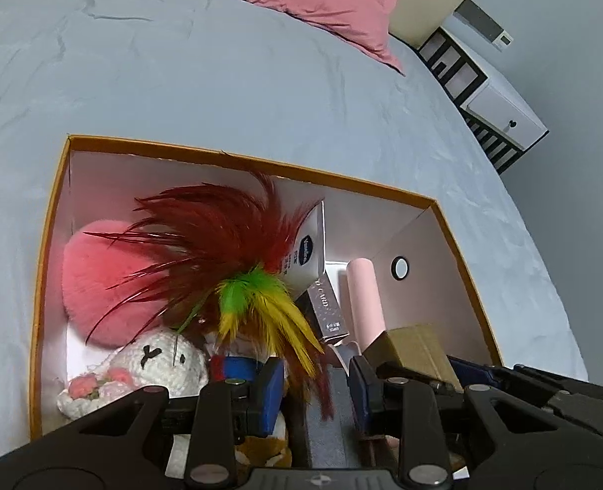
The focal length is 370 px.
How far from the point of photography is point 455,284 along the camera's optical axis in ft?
0.975

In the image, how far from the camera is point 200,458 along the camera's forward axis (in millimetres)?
62

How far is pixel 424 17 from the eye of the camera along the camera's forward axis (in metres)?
1.121

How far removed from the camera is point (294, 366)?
0.658 feet

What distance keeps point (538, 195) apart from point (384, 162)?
1163 mm

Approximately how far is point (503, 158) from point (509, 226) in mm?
849

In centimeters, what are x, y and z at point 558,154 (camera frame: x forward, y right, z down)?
(127.4, 107.6, -41.0)

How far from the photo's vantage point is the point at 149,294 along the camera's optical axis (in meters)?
0.209

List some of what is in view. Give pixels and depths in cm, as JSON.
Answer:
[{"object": "gold box", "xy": [411, 349], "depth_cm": 22.2}, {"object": "orange-rimmed box", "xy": [54, 224], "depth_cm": 16.8}, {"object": "pink tube", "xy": [366, 292], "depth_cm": 30.4}, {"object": "white carton", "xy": [309, 249], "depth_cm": 23.9}, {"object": "white nightstand", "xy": [502, 113], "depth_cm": 113.2}, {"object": "pink plush", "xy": [104, 283], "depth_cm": 20.3}]

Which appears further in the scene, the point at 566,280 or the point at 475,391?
the point at 566,280

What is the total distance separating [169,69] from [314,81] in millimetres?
272

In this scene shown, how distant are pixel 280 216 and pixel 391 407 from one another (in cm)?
17.9

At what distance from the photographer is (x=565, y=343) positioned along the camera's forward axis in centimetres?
58.5

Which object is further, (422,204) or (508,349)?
(508,349)

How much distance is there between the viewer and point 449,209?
0.598 m

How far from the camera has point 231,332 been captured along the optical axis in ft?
0.611

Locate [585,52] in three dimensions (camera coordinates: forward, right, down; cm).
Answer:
(113.1, 123.3, -90.4)

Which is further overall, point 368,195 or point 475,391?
point 368,195
